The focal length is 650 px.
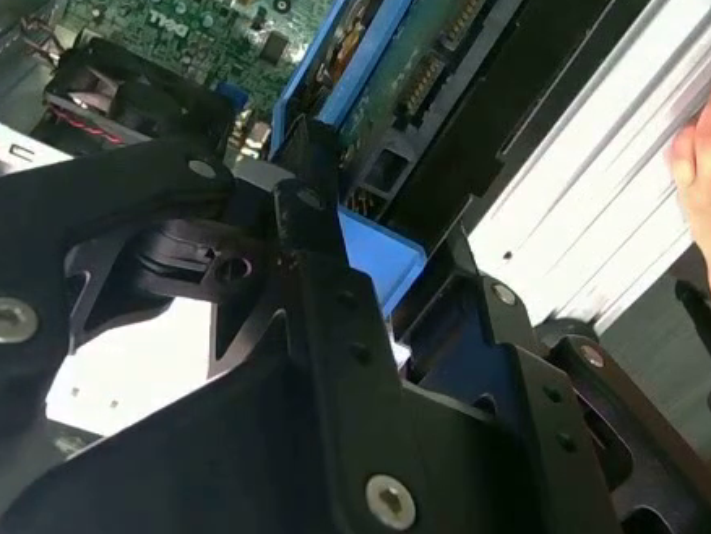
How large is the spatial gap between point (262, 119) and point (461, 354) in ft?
1.166

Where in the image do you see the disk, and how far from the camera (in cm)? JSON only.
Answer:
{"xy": [463, 17], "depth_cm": 11.7}

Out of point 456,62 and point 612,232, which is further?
point 612,232

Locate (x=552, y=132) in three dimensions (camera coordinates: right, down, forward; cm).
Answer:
(15.4, -10.6, 50.3)

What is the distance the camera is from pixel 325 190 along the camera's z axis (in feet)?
0.411

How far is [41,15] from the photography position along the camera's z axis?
37.9cm

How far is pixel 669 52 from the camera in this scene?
1.547 feet

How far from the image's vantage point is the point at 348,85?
0.154 meters

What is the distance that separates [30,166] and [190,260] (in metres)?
0.234

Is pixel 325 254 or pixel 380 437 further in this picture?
pixel 325 254

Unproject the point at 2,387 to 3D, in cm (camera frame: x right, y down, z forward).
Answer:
(-3.6, 1.2, 6.4)

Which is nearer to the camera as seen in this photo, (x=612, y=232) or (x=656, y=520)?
(x=656, y=520)

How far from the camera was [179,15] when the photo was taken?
411 mm

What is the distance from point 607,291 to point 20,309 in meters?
0.598

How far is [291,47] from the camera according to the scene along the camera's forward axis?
1.421 ft

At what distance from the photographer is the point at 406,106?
0.126 meters

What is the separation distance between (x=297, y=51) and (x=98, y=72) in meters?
0.143

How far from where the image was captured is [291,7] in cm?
41.6
